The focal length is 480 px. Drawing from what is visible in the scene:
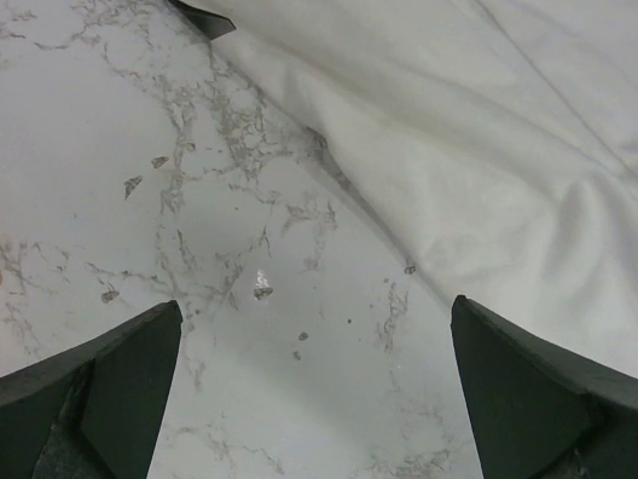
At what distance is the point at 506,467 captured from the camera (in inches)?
4.14

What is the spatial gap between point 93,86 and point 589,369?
257mm

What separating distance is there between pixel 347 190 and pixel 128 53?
5.34 inches

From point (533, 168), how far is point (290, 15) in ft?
0.50

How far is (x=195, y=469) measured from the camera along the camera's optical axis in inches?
10.77

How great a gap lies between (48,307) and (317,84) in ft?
0.63

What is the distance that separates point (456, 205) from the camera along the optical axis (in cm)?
25.8

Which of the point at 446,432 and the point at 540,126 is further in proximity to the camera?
the point at 446,432

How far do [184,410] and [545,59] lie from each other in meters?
0.28

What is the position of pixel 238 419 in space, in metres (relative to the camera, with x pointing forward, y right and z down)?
(0.271, -0.047, 0.104)

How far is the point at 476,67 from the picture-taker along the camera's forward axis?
0.25 metres

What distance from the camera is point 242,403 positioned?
270mm

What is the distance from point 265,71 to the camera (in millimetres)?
246

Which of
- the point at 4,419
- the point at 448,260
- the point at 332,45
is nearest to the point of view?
the point at 4,419

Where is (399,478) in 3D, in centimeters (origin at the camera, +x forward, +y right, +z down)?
(27.8, 4.8, 14.3)

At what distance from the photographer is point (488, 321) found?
0.12 m

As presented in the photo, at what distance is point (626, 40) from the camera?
0.25 meters

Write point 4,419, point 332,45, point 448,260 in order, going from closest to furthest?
point 4,419
point 332,45
point 448,260

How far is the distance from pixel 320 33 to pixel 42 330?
222 millimetres

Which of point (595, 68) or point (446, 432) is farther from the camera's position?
point (446, 432)

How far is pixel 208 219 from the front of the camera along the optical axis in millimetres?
259

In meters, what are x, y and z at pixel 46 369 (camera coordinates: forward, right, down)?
(0.091, -0.053, 0.025)
